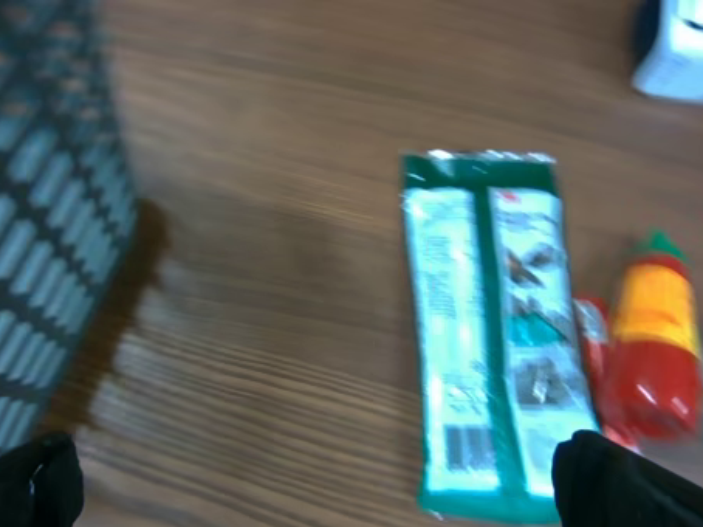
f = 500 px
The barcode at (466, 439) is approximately 3.2 cm in width.
